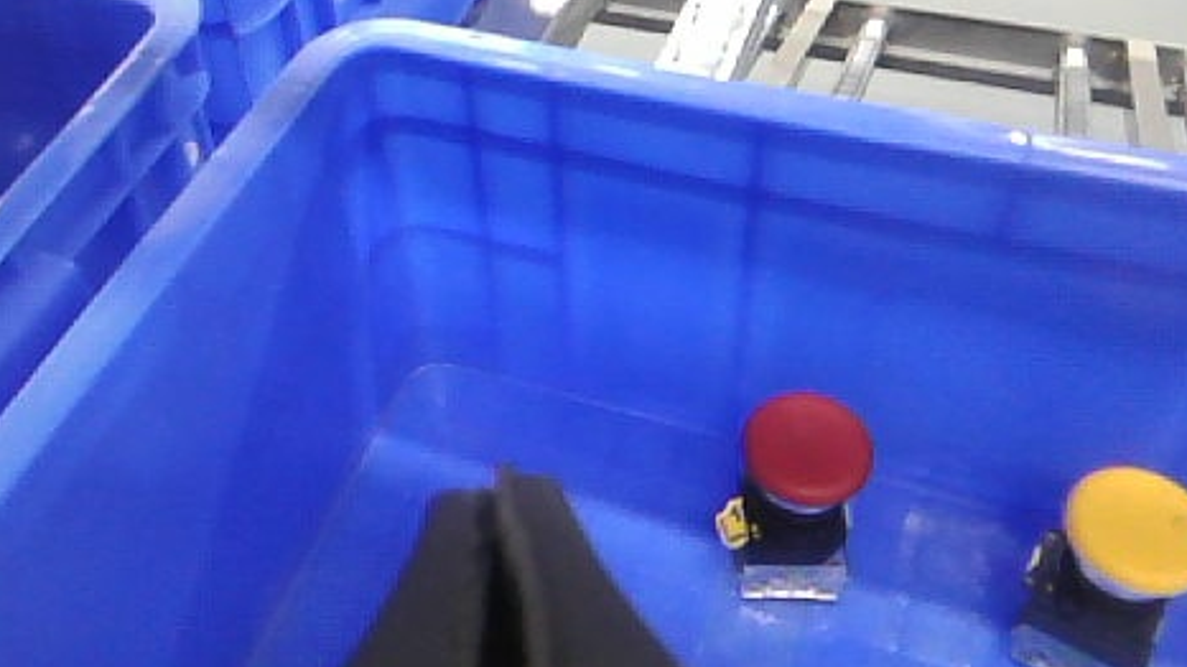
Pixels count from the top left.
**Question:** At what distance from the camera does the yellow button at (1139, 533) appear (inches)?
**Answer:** Around 12.9 inches.

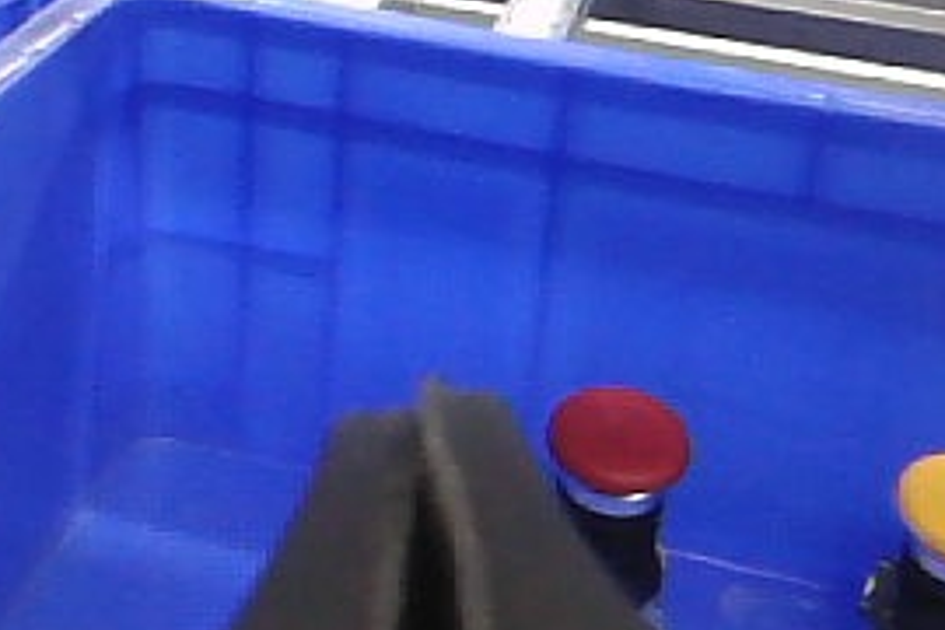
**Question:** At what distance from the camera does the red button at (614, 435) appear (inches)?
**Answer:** Around 17.2 inches.

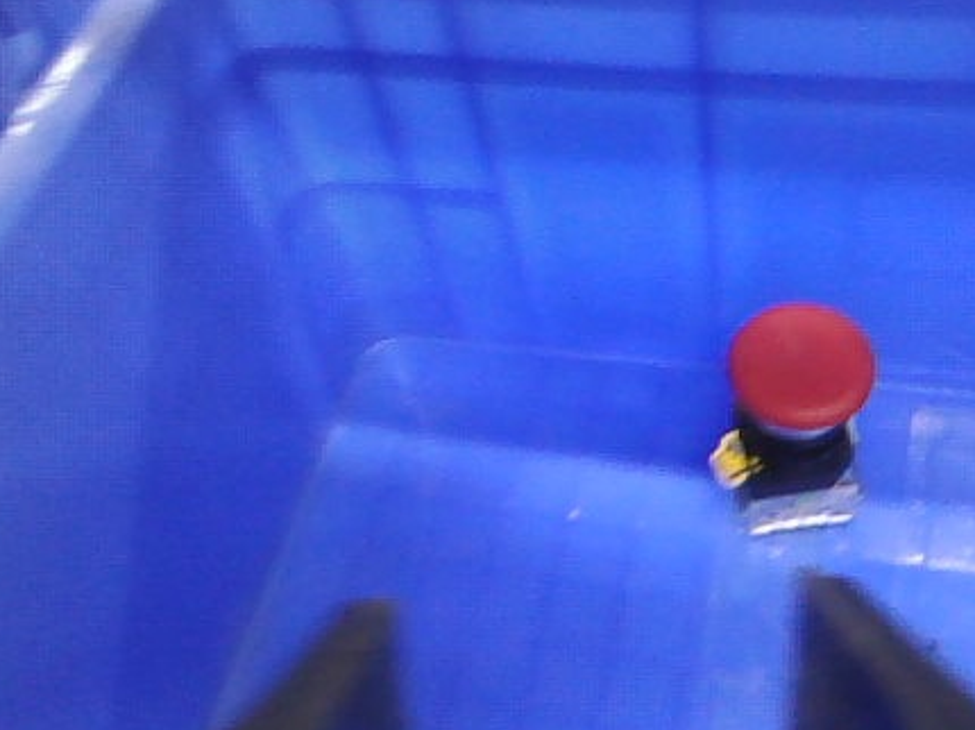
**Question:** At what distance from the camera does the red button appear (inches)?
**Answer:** Around 10.9 inches.

